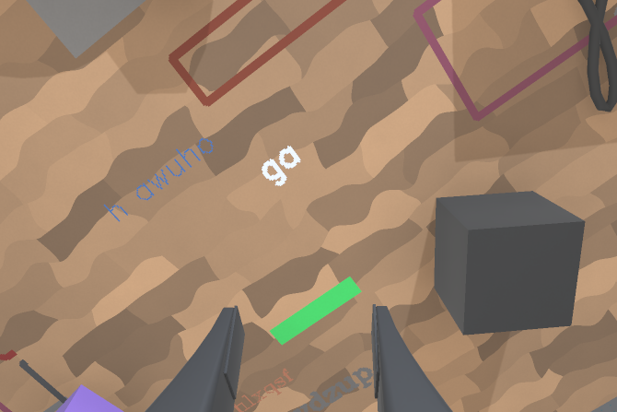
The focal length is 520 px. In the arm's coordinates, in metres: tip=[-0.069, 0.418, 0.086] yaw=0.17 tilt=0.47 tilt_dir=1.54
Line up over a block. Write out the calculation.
Block: pixel (506, 261)
Spot straight below the gripper: (298, 207)
Offset right in the image ≈ 0.077 m
Offset up in the image ≈ -0.012 m
Image right, in the arm's axes = (cos(yaw), sin(yaw)) = (cos(0.17), sin(0.17)) = (0.986, 0.169)
Image up, in the arm's axes = (-sin(yaw), cos(yaw)) = (-0.169, 0.986)
Move = offset right * image right + offset up * image up = 0.077 * (0.986, 0.169) + (-0.012) * (-0.169, 0.986) = (0.078, 0.001) m
Target = tip + move = (-0.069, 0.418) + (0.078, 0.001) = (0.009, 0.419) m
Distance to move = sqrt(0.078^2 + 0.001^2) = 0.078 m
Lined up before moving (within 0.02 m)? 0.078 >= 0.02, so no
